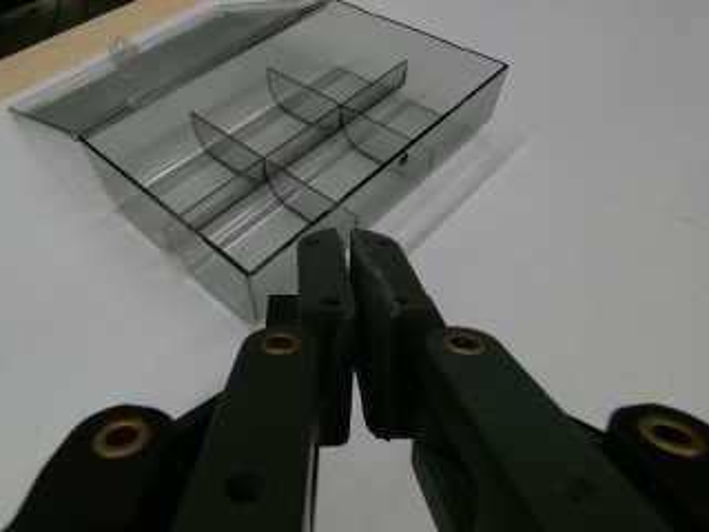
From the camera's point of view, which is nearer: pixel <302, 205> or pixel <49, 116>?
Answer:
pixel <302, 205>
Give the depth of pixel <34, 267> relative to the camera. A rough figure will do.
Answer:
about 22 cm
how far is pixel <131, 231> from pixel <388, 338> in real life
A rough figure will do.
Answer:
about 20 cm
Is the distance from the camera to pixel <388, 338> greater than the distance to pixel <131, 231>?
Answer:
no
